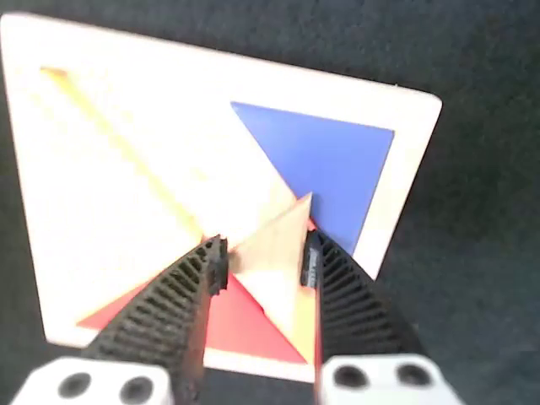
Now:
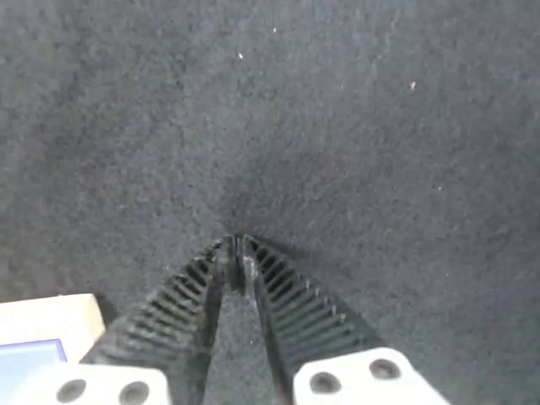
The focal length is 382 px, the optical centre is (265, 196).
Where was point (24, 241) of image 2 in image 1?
[398, 37]
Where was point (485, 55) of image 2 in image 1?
out of view
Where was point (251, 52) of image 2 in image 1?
out of view
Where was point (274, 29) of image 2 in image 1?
out of view
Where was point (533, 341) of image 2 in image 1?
out of view
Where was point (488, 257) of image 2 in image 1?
out of view
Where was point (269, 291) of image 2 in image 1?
on the gripper
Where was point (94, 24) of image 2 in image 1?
out of view
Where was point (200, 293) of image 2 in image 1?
on the gripper
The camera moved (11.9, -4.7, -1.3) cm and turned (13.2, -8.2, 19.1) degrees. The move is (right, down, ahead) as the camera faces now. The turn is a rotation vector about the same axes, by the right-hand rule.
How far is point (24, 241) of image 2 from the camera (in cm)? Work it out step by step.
In image 1: (398, 37)
Lens distortion: small
Without the rotation = (398, 37) rotated by (-13.2, 8.2, -19.1) degrees = (404, 85)
Disparity in x = 404 − 24 = 380 px
Pixels from centre = 404 − 265 = 139 px
Depth = (focal length × move right − pixels from centre × move ahead) / disparity = (382 × 11.9 − 139 × (-1.3)) / 380 = (4545.8 − (-180.7)) / 380 = 4726.5 / 380 = 12.4 cm
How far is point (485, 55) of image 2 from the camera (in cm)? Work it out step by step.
In image 1: out of view, so can't triangulate
Estimated depth ≈ 10.5 cm
